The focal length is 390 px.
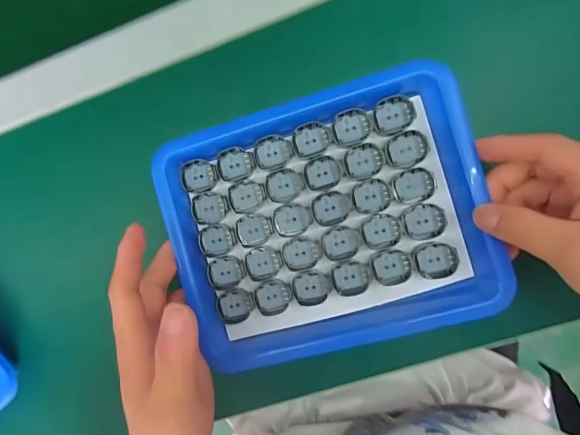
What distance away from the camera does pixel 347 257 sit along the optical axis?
0.289 meters

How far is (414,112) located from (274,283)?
0.158m

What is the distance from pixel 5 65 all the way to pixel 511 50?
0.562 meters

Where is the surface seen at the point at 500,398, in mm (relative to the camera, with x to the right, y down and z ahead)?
(198, 172, 395)

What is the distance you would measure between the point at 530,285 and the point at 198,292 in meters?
0.244

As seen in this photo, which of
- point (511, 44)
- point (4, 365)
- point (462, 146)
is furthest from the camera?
point (511, 44)

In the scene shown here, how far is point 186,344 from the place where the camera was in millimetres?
202

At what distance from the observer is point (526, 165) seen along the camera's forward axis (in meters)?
0.260

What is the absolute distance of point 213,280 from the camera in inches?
11.63

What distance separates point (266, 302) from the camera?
0.294 m

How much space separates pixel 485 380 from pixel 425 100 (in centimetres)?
27.9

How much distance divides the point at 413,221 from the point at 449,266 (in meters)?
0.039

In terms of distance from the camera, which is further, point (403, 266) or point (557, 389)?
point (557, 389)

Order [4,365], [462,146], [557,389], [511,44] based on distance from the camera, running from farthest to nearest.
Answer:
[557,389] → [511,44] → [4,365] → [462,146]

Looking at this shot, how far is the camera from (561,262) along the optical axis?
0.232 meters

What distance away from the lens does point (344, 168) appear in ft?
0.947

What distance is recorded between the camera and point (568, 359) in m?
1.068

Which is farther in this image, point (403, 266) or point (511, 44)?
point (511, 44)

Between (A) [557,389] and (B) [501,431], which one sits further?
(A) [557,389]

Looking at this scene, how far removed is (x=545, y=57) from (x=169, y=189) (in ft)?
1.110

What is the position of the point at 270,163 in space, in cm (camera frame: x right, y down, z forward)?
(-1.5, -4.0, 29.1)

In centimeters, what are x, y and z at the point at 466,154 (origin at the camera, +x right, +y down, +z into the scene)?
(11.5, -4.1, 27.1)

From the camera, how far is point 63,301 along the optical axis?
1.291 ft
